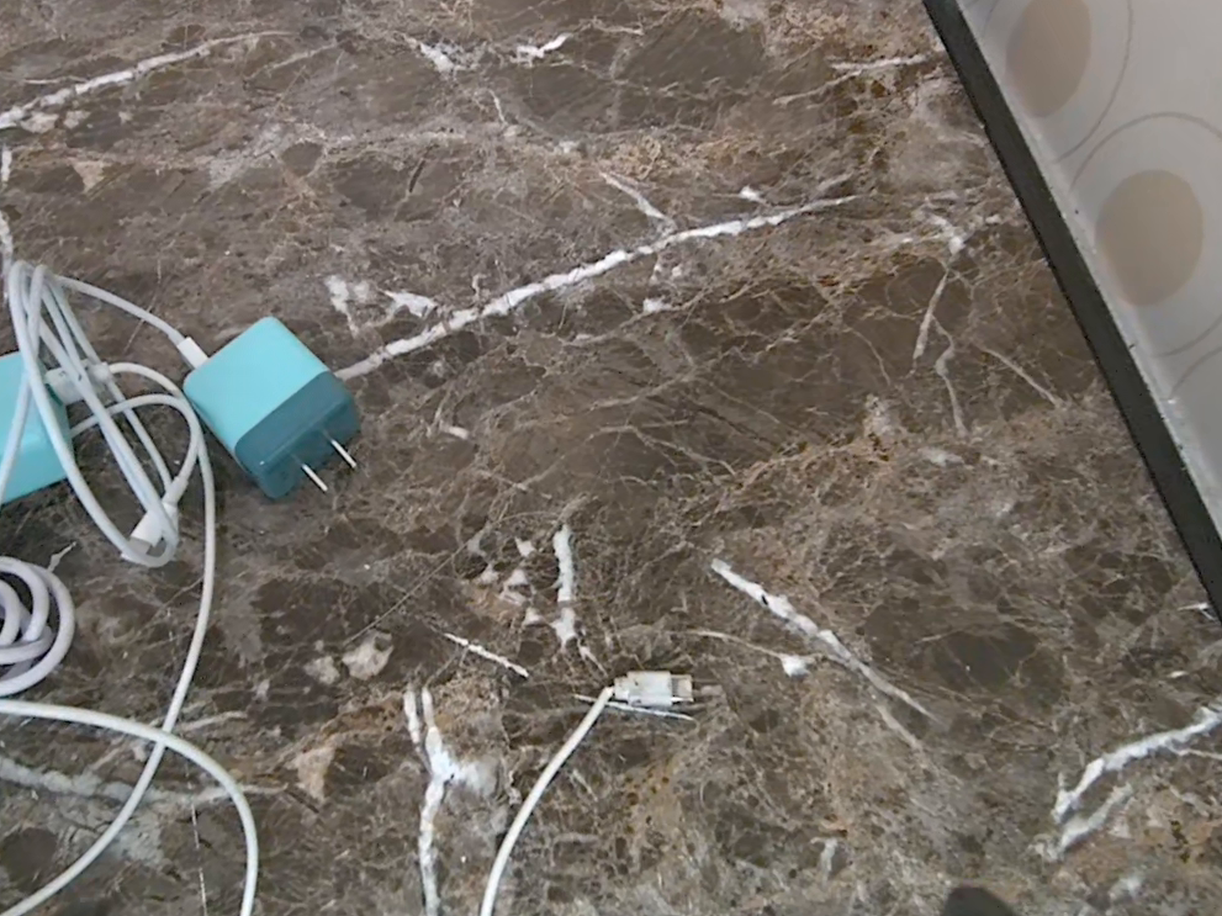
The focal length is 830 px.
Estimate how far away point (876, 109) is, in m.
0.382
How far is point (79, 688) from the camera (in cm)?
26.6
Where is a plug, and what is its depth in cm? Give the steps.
Pixel: (270, 398)
Edges: (223, 348), (325, 463)
Size in the image = √((325 − 223)² + (463 − 348)²) = 154 px
True size ≈ 5.1 cm
Depth = focal length × true size ÷ size in the image = 830 × 5.1 ÷ 154 = 27.5 cm
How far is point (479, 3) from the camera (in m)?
0.392
